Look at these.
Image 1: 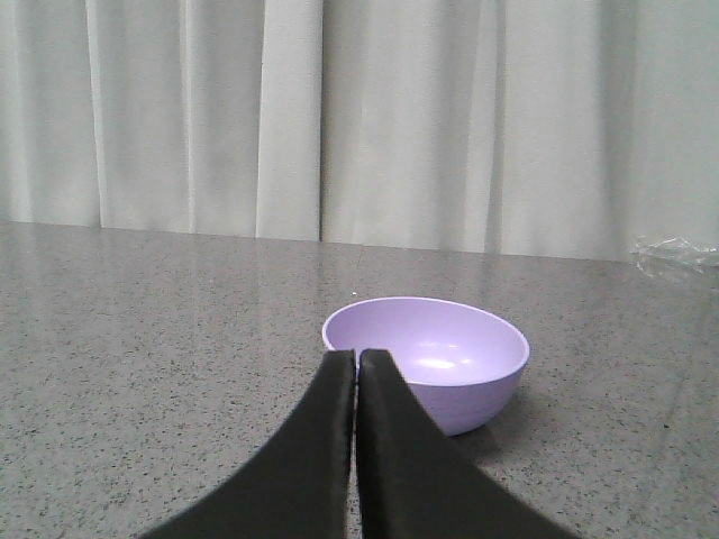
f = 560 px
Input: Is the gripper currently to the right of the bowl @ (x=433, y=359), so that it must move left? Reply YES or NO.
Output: NO
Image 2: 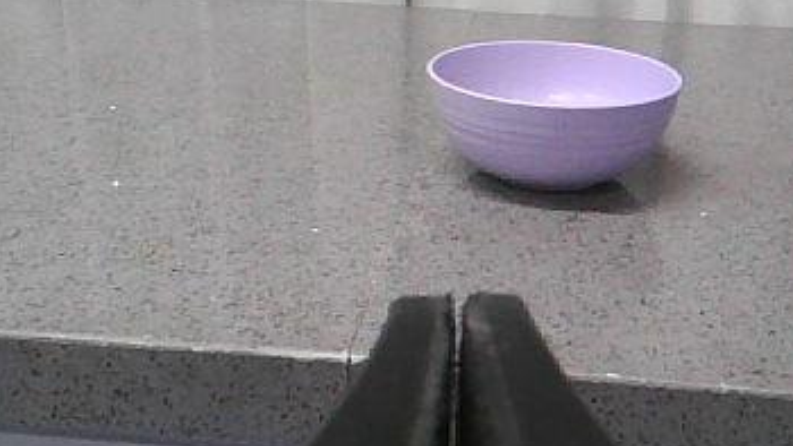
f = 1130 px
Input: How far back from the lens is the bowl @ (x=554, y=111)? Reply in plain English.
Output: 53.1 centimetres from the camera.
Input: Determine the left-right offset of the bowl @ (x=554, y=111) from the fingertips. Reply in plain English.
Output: 4.7 centimetres to the right.
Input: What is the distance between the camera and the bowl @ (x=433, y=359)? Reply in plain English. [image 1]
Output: Roughly 41.4 centimetres.
